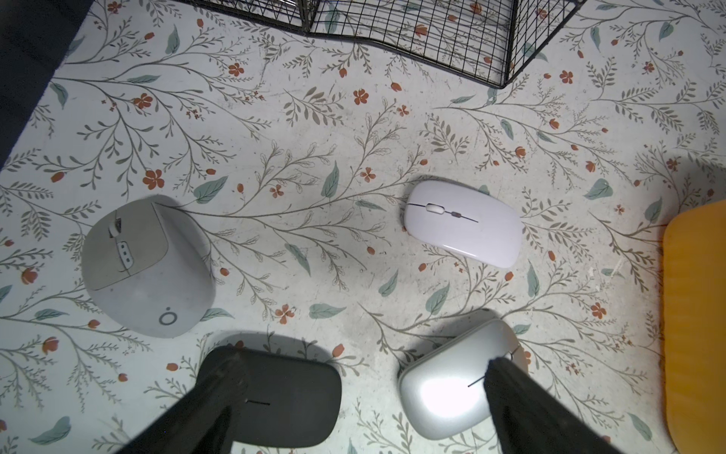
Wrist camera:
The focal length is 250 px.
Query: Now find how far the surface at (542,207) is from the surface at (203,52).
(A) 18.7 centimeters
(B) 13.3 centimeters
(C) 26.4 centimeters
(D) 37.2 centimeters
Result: (D)
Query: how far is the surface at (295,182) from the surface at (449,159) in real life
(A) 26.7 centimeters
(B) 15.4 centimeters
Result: (B)
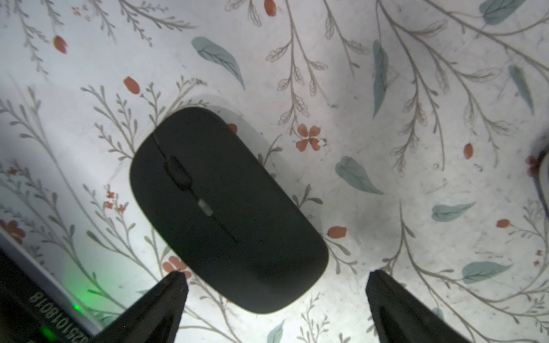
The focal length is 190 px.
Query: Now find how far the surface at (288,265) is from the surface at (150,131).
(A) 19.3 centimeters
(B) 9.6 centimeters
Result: (B)
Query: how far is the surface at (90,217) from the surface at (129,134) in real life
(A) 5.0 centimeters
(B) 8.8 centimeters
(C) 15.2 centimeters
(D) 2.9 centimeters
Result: (A)
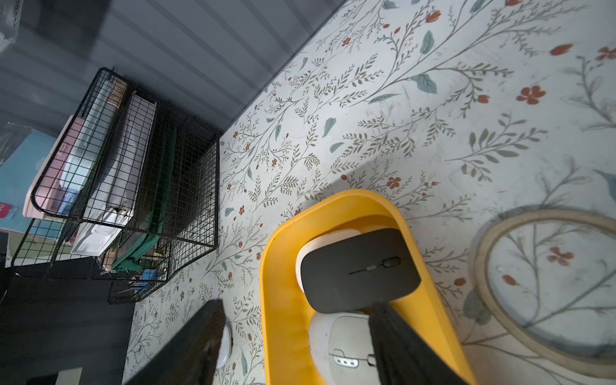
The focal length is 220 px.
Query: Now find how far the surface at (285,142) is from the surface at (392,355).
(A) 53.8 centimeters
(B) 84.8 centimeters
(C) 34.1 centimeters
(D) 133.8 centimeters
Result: (C)
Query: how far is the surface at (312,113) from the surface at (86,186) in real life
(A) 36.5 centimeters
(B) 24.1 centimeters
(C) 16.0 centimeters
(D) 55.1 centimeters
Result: (A)
